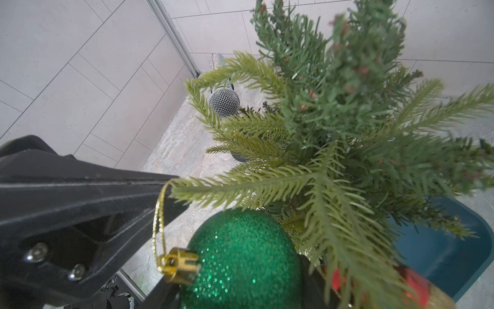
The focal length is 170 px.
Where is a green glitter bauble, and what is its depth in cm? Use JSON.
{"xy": [249, 276], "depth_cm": 6.5}
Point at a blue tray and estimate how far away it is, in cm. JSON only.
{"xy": [440, 258], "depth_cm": 30.9}
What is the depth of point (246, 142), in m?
0.143
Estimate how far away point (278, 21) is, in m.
0.121
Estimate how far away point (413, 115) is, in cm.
15.6
